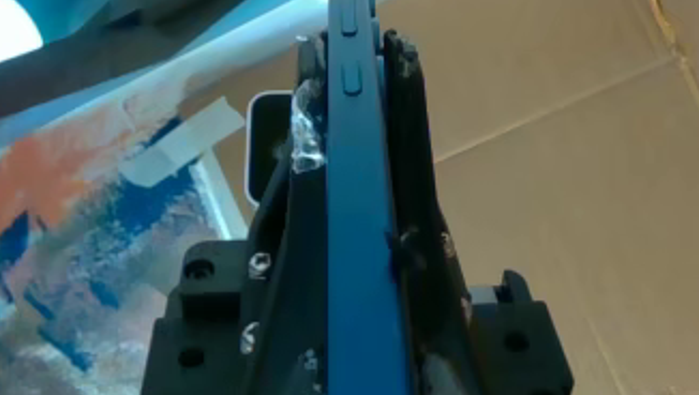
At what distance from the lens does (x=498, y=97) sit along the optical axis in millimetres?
847

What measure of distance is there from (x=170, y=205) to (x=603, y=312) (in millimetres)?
551

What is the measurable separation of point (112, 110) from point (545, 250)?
1.889 ft

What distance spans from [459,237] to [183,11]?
44.9cm

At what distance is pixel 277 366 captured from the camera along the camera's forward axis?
0.421 feet

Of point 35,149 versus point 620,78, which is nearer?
point 620,78

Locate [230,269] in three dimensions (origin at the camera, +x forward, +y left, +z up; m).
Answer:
(0.182, 0.031, -0.018)

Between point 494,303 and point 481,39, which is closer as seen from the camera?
point 494,303

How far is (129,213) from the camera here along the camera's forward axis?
91.1 cm

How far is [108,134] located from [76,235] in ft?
0.467

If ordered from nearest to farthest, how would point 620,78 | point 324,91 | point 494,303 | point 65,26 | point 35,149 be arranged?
1. point 324,91
2. point 494,303
3. point 620,78
4. point 65,26
5. point 35,149

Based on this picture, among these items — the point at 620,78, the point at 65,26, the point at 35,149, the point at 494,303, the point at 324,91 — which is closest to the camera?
the point at 324,91

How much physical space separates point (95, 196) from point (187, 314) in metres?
0.794

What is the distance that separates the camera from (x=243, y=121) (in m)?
0.877

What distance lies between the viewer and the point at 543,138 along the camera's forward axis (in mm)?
839

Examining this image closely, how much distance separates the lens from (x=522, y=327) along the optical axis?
17.7 cm

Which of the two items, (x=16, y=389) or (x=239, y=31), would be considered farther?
(x=16, y=389)

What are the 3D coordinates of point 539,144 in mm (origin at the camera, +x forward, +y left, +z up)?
(840, -230, 64)

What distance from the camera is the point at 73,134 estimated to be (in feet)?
2.999

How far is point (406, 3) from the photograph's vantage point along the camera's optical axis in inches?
33.77

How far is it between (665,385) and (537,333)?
75.3 centimetres

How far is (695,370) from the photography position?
2.687 feet

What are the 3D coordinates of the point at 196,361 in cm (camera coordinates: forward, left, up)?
(17.7, 3.8, -4.1)
